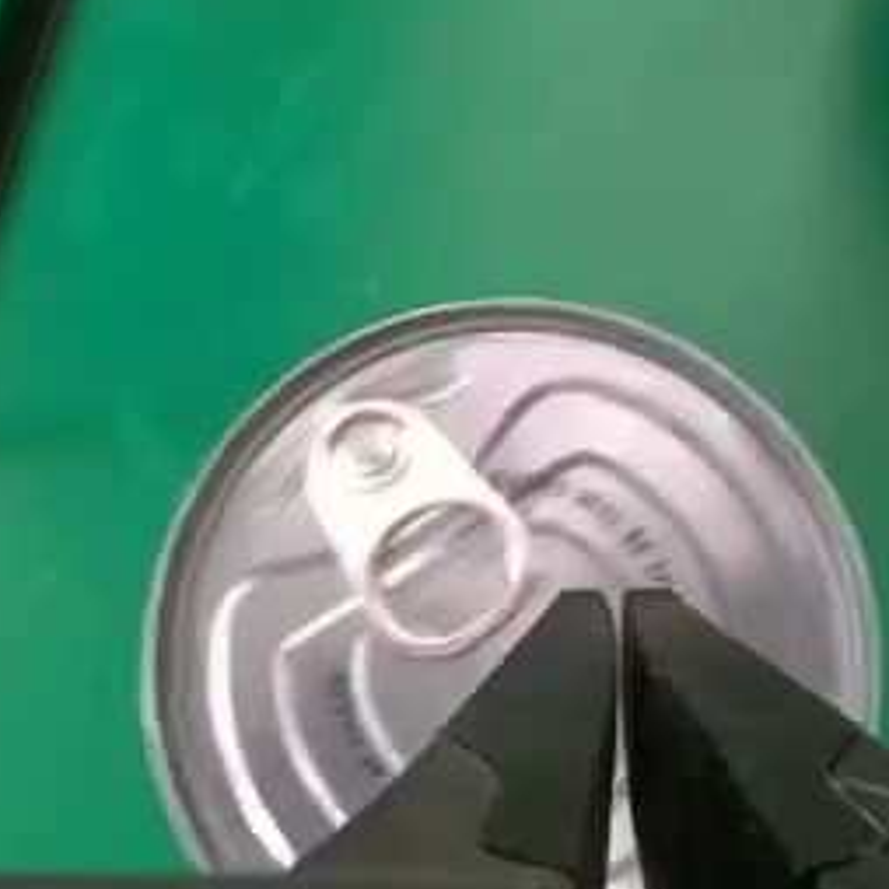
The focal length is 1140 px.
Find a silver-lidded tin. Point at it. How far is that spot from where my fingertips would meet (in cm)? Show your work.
Where the fingertips would meet: pixel (618, 635), depth: about 11.0 cm
Silver-lidded tin: pixel (509, 456), depth: about 13.3 cm
Forward = object depth - fingertip depth = 13.3 - 11.0 = 2.3 cm
Right of the fingertips: about -1.1 cm
Down from the fingertips: about -1.7 cm
Straight-line distance = sqrt(forward^2 + right^2 + down^2) = sqrt(2.3^2 + (-1.1)^2 + (-1.7)^2) = 3.1 cm
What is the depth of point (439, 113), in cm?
17.3
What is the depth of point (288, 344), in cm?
17.2
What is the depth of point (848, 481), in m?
0.160
